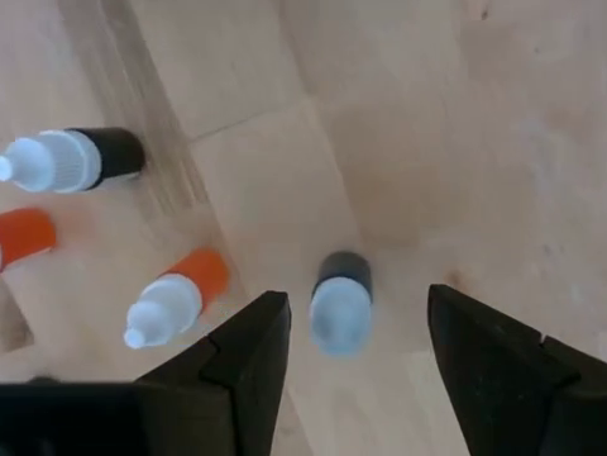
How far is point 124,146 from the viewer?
5.31 inches

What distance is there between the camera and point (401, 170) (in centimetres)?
13.3

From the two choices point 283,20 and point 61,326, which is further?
point 61,326

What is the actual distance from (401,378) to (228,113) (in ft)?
0.37

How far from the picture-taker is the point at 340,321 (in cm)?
10.4

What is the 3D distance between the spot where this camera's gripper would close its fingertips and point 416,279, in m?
0.04

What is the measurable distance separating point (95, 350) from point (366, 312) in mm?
118

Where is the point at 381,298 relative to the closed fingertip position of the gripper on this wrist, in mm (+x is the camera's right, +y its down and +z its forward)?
(13, 6, 36)

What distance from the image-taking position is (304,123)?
0.13 meters

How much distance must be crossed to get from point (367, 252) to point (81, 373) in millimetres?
128

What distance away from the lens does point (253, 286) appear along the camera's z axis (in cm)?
15.0

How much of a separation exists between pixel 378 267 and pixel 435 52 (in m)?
0.07

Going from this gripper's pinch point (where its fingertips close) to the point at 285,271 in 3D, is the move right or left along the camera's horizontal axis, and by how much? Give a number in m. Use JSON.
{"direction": "left", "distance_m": 0.021}

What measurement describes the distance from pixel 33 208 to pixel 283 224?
0.09 m

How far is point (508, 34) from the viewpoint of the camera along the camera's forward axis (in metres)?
0.12

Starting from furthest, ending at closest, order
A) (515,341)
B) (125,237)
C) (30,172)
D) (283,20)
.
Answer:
(125,237), (283,20), (30,172), (515,341)

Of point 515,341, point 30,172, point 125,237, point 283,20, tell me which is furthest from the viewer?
point 125,237

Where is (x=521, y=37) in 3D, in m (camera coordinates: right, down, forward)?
(0.064, -0.056, 0.118)

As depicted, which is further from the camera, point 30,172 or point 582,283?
point 582,283

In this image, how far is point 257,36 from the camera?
0.13m

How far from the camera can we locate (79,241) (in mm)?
156

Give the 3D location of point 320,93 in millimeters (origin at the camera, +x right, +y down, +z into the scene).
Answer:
(6, -43, 130)

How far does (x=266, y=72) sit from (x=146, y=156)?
0.167 ft

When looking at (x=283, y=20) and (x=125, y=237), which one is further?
(x=125, y=237)

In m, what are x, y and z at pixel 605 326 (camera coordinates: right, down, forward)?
(0.103, 0.034, 0.134)

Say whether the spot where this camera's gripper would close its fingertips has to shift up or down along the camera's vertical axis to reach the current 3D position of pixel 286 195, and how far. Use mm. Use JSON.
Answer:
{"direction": "up", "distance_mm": 30}

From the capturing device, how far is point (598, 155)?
0.401ft
